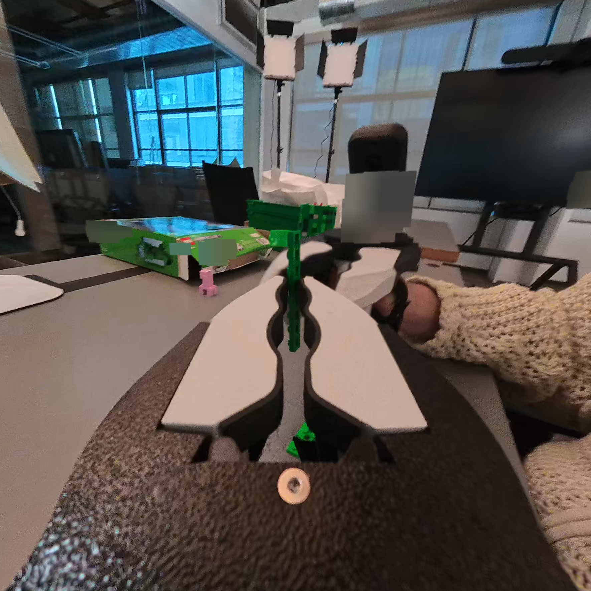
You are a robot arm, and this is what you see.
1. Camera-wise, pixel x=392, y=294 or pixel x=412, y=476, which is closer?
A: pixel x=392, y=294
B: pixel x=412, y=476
B: pixel x=412, y=476
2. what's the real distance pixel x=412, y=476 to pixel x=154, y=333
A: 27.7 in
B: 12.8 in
B: 12.8 in
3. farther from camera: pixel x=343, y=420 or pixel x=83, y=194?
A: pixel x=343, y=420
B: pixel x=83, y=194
B: pixel x=83, y=194
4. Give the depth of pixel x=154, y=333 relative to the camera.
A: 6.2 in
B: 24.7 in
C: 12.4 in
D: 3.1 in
C: 12.4 in
